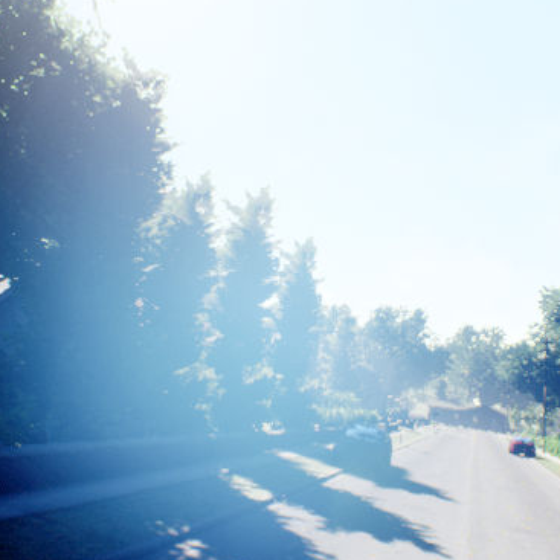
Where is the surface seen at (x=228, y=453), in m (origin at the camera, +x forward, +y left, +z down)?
(16.88, 1.74, 5.94)

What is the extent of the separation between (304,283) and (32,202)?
13756 millimetres

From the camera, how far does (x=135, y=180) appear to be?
40.7 feet

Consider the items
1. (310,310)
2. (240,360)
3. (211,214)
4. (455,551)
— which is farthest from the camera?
(310,310)

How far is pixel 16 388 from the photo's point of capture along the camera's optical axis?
9718mm

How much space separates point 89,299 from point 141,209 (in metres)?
2.79

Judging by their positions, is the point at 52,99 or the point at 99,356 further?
the point at 52,99

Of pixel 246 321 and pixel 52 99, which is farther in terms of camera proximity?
pixel 246 321

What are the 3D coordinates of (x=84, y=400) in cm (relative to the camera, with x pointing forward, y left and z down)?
(1110, 431, 267)

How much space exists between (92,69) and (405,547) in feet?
52.1

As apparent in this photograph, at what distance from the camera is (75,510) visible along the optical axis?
8.45 metres

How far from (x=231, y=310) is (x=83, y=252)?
8333mm

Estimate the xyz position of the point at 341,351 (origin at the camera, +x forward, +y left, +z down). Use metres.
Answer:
(71.50, -9.08, 10.50)

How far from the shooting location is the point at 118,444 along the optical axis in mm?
11693

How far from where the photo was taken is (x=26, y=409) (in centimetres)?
962

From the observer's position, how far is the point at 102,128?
43.2 ft

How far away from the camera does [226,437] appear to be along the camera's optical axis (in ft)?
54.6

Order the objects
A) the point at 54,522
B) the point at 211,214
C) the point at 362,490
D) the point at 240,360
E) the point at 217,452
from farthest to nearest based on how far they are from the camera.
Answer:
the point at 240,360 → the point at 211,214 → the point at 217,452 → the point at 362,490 → the point at 54,522

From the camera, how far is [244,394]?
18.0 metres

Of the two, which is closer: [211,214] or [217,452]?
[217,452]

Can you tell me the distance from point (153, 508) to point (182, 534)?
1.33m

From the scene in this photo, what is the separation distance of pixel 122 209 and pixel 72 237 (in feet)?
4.48

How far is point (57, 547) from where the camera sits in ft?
22.1
